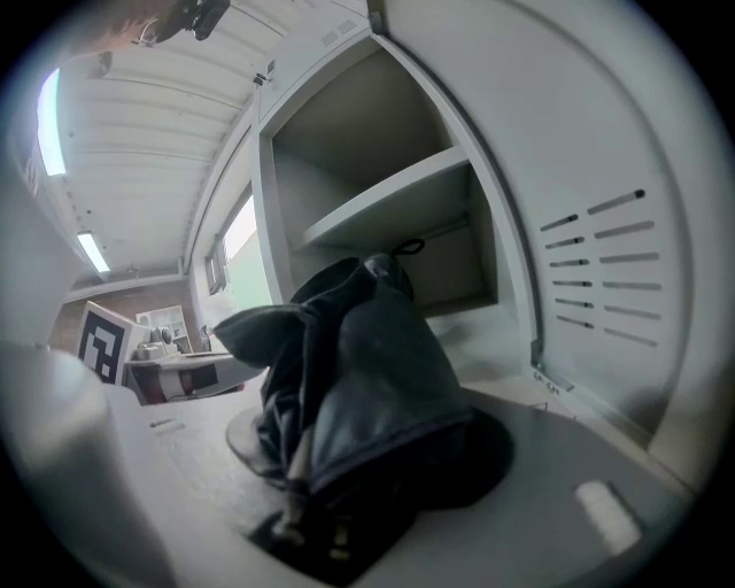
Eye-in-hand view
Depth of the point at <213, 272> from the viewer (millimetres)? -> Approximately 2565 mm.
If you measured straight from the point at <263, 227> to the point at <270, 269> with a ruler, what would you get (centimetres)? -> 6.2 cm or so.
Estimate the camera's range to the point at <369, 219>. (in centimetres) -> About 24.1 cm from the camera.
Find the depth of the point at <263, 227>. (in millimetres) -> The camera is 218 mm from the point at <263, 227>.
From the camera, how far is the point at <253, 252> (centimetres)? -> It's about 166.3 cm away.
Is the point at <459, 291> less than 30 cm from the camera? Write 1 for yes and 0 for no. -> 0
